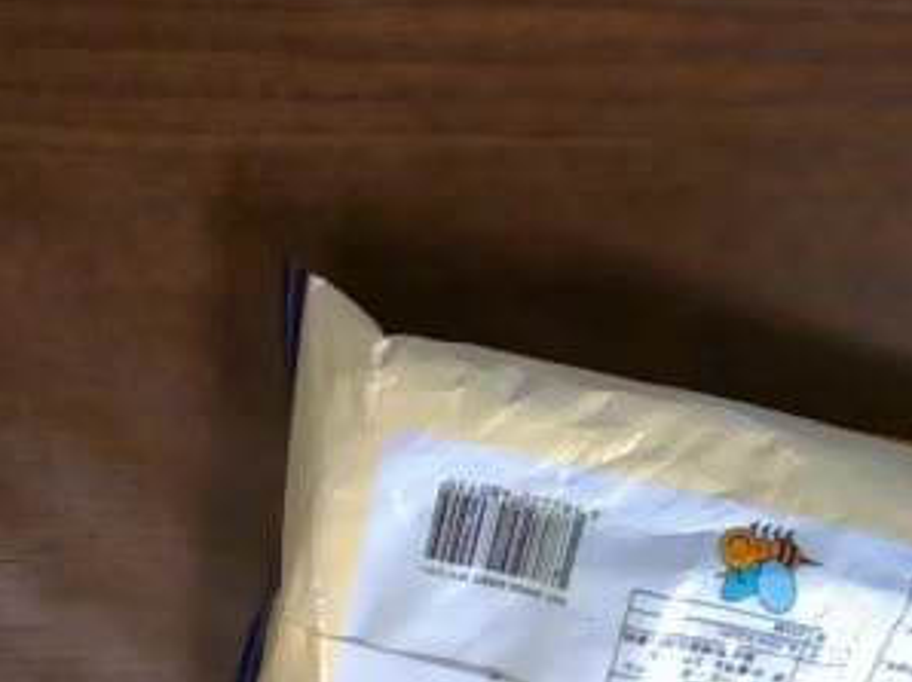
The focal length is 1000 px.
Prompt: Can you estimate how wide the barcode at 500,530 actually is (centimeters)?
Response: 1.4 cm

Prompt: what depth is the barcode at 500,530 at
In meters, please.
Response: 0.165 m

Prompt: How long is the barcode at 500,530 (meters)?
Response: 0.024 m

